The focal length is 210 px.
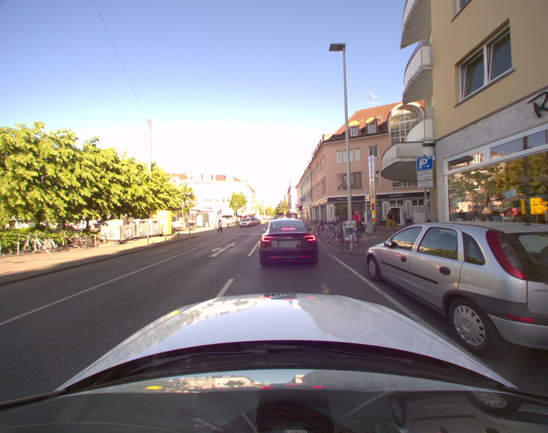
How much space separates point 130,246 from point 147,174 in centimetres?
762

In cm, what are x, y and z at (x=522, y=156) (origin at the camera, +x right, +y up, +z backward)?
(686, 162, -574)

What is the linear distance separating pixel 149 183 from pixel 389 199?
84.3ft

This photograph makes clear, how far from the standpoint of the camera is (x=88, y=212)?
41.8ft

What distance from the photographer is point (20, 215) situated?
10361 millimetres

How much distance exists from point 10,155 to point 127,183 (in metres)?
5.70

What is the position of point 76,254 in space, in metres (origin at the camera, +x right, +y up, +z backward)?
(-9.92, -1.90, -10.09)

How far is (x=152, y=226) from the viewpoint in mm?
17480

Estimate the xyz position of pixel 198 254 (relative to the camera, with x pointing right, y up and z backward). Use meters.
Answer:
(-3.47, -1.68, -8.98)

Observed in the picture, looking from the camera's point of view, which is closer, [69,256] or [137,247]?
[69,256]

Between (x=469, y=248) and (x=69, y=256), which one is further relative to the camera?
(x=69, y=256)

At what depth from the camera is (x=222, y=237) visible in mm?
16659

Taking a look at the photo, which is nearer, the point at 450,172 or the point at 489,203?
the point at 489,203

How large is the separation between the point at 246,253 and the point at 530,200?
9065mm

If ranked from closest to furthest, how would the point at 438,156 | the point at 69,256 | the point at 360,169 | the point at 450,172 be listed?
1. the point at 450,172
2. the point at 438,156
3. the point at 69,256
4. the point at 360,169

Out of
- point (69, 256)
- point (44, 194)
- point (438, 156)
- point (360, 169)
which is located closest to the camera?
point (438, 156)

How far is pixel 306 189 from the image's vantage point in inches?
1839

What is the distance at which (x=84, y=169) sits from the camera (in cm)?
1257

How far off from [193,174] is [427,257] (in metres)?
85.3

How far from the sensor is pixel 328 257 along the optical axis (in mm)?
7342

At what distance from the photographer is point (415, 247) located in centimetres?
328

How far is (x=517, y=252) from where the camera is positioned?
212 cm

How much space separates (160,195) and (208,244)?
35.7ft
